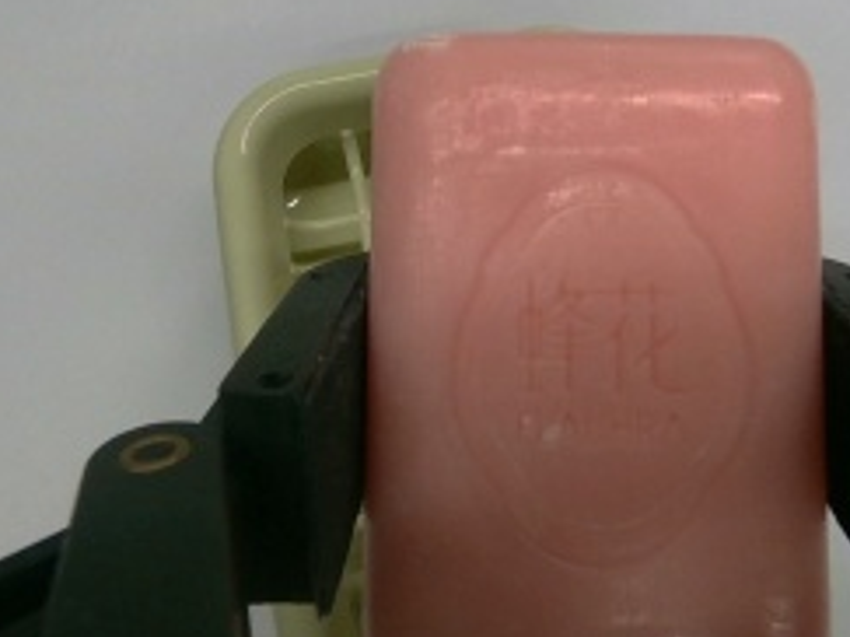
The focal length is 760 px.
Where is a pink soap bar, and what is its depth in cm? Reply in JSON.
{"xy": [596, 432], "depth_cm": 7.9}
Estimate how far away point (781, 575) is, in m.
0.080
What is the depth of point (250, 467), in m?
0.069
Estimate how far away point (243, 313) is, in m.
0.133
